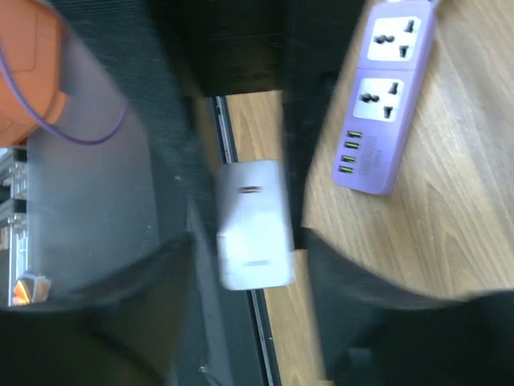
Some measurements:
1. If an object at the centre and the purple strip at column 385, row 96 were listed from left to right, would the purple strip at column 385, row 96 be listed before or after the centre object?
after
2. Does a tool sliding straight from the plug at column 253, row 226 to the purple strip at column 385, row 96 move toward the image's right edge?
yes
